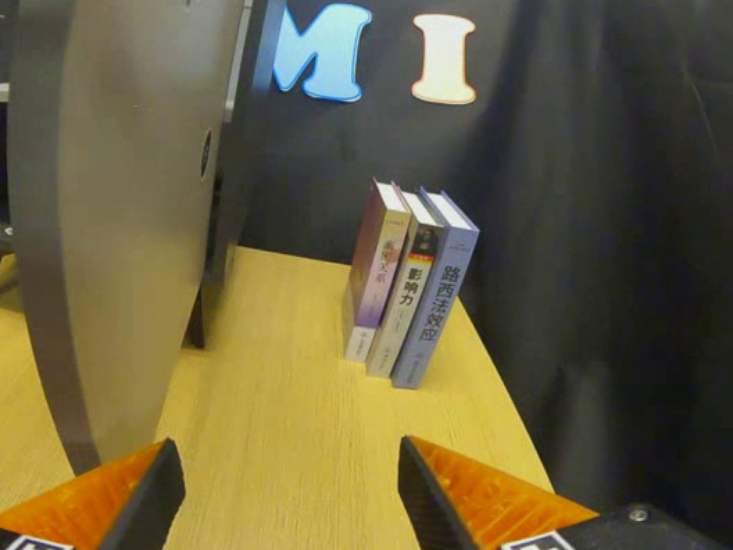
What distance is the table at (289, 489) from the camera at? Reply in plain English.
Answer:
The table at (289, 489) sits 15.2 inches from the camera.
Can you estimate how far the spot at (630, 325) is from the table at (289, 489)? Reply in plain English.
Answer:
The spot at (630, 325) lies at a distance from the table at (289, 489) of about 29.4 inches.
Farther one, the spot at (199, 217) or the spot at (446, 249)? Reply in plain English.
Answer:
Of the spot at (199, 217) and the spot at (446, 249), the one sitting further away is the spot at (446, 249).
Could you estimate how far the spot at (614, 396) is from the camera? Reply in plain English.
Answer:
The camera is separated from the spot at (614, 396) by 31.5 inches.
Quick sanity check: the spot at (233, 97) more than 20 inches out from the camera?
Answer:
No.
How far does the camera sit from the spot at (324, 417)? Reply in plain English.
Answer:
The spot at (324, 417) appears at a camera distance of 19.4 inches.
